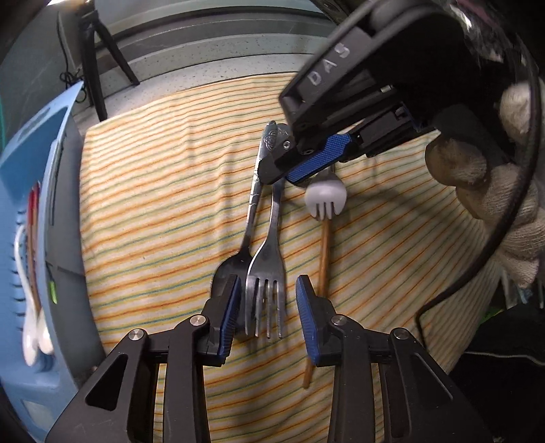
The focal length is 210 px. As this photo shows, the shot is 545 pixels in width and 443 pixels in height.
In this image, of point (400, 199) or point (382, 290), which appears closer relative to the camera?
point (382, 290)

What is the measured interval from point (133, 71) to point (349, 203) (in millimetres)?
397

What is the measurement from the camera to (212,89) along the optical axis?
19.6cm

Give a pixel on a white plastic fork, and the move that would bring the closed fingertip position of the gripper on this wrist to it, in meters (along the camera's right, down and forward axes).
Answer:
(326,199), offset (0.041, -0.054, 0.013)

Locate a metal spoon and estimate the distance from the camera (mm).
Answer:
[238,258], 133 mm

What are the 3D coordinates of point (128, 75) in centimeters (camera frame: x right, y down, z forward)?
(-23.6, -25.5, 22.2)

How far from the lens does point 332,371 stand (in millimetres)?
108

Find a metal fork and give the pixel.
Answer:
(268,269)

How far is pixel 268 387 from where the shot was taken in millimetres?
101

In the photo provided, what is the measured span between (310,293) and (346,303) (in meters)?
0.048

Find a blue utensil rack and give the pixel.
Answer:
(41,177)

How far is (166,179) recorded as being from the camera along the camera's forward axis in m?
0.149

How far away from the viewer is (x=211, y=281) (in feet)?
0.413

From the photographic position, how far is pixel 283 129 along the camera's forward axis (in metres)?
0.170

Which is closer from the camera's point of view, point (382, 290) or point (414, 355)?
point (414, 355)

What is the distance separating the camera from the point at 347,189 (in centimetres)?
16.5

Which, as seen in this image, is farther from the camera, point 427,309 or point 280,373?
point 427,309

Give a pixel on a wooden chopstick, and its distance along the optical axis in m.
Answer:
(324, 258), 0.137 m

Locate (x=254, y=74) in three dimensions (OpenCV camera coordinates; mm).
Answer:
(-25, -255, 285)

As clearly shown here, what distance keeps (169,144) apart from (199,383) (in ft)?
0.584

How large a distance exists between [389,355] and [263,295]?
3.27 inches

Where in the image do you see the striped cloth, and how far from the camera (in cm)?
(153,190), 14.4 cm

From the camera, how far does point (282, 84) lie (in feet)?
0.712
